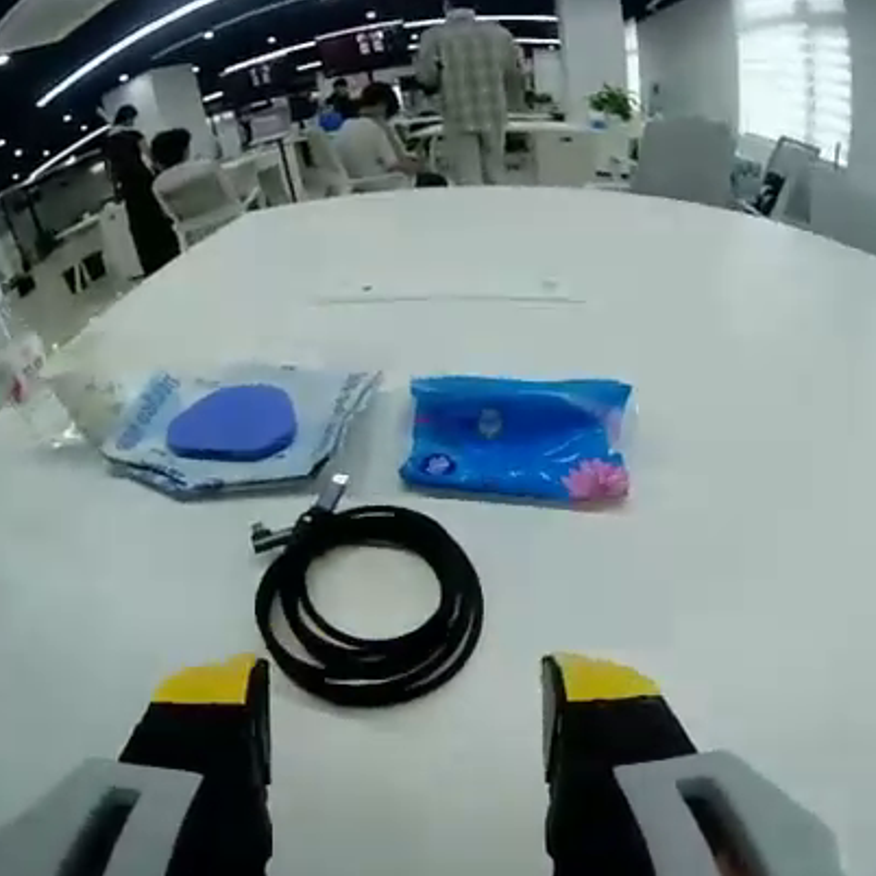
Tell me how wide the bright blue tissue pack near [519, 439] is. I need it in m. Somewhere near 0.071 m.
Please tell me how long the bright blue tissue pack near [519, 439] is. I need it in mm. Around 127 mm, longest side.
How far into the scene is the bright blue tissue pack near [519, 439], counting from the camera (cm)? That's 26.6 cm.
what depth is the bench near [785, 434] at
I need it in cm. It's about 25.2 cm away.
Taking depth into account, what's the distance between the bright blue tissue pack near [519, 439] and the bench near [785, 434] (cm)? Roughly 21.3 cm in a straight line.
